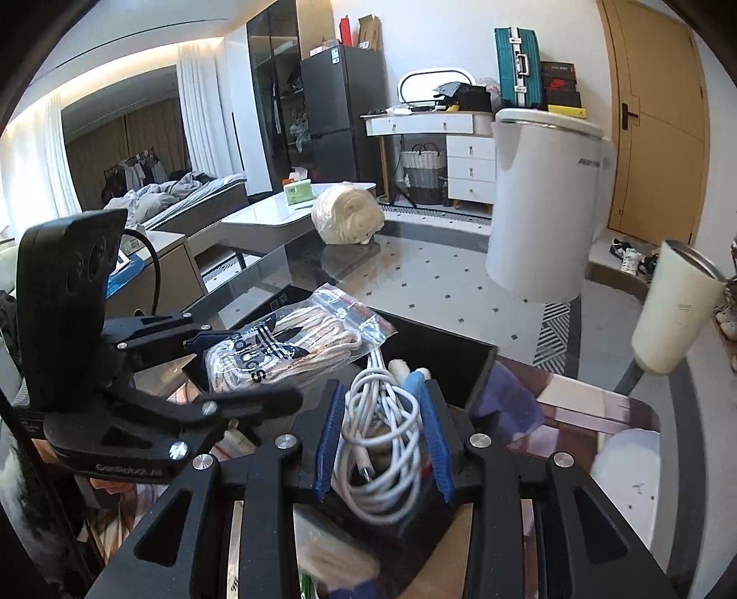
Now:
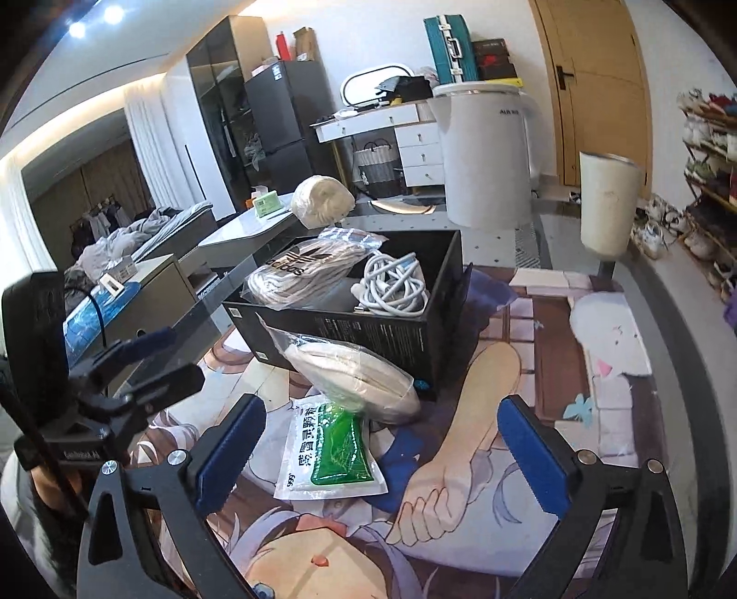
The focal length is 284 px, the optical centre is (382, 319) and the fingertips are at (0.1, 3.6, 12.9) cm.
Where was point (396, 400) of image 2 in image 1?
[353, 581]
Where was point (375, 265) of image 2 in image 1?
[365, 388]
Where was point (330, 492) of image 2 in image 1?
out of view
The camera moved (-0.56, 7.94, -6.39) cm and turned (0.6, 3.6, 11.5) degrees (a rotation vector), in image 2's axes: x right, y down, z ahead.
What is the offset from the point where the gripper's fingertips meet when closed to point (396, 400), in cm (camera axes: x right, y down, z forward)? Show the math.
Same point in image 1: (353, 581)
Lens distortion: too large to triangulate
Depth by eye ≈ 15.2 cm
Right of the camera ≈ 0.8 cm
Down from the camera ≈ 4.5 cm
Offset = (right, down, depth) − fingertips = (0.8, 4.5, 15.2) − (0.1, 3.6, 12.9) = (0.7, 0.9, 2.3) cm
Between the fingers? no
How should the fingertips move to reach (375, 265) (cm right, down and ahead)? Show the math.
Same point in image 1: (365, 388)
Lens distortion: small
Corrected for the turn = (365, 388) rotated by (-0.6, -3.6, -11.5) degrees = (362, 395)
Disparity in y = 395 − 265 = 130 px
Pixels from centre = 395 − 319 = 76 px
Depth = (focal length × move down − pixels from centre × move ahead) ÷ disparity = (284 × 7.94 − 76 × (-6.39)) ÷ 130 = (2254.96 − (-485.64)) ÷ 130 = 2740.6 ÷ 130 = 21.1 cm
Right of the camera = (x − centre x) × depth ÷ focal length = (375 − 382) × 21.1 ÷ 284 = -0.5 cm
Down from the camera = (y − centre y) × depth ÷ focal length = (265 − 319) × 21.1 ÷ 284 = -4.0 cm
Offset = (right, down, depth) − fingertips = (-0.5, -4.0, 21.1) − (0.1, 3.6, 12.9) = (-0.6, -7.6, 8.2) cm
Between the fingers? no
